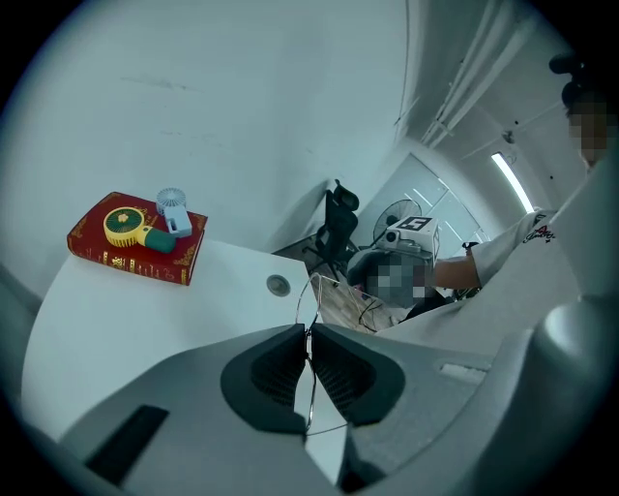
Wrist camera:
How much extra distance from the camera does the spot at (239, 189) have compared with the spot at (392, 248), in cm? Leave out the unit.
37.1
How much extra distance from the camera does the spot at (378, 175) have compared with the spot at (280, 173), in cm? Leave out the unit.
216.6
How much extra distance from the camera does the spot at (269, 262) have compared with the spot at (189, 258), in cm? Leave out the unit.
19.3
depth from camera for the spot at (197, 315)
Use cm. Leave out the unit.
21.7
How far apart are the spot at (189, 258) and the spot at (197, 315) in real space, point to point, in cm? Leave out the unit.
10.8
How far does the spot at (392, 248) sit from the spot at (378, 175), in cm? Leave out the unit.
344.2
